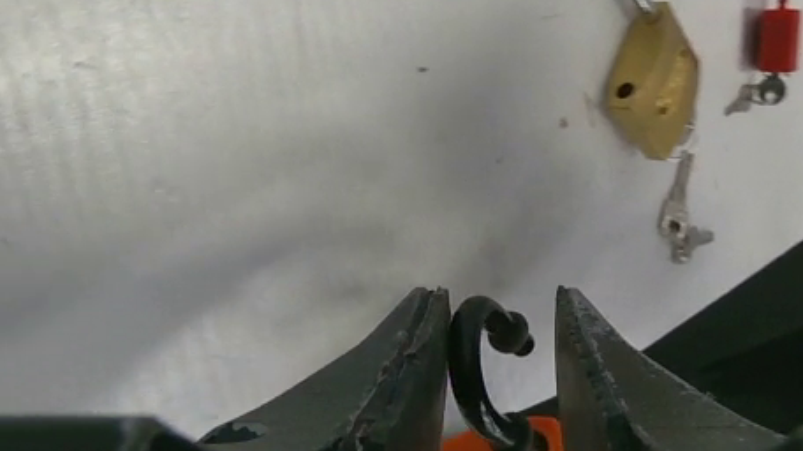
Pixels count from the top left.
So in this frame, is the brass padlock located at (654, 76) off to the left or the right of the gripper? right
Does the gripper undershoot the brass padlock located at (654, 76) with its fingertips when it advances 3 inches in its pointing direction? (yes/no) yes
